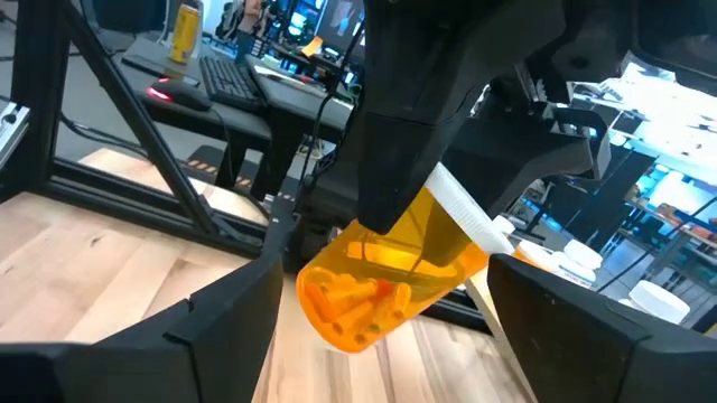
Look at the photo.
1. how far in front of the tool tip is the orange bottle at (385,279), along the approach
about 1.5cm
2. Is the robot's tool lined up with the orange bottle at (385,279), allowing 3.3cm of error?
yep
